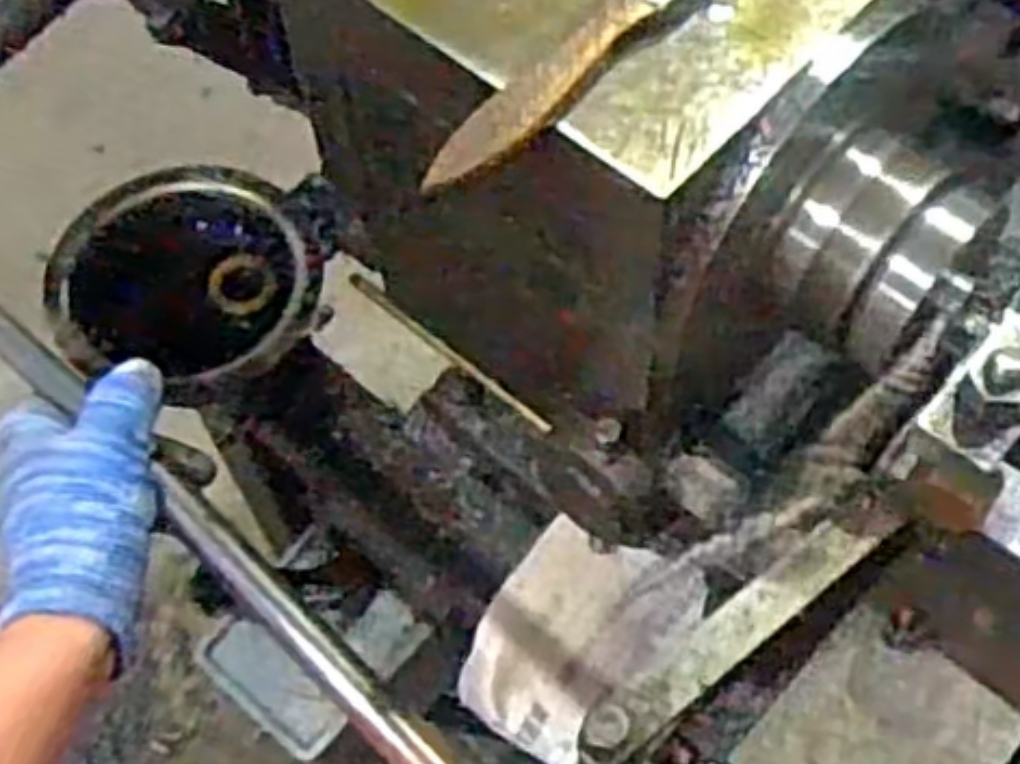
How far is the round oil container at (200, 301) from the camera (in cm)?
69.2
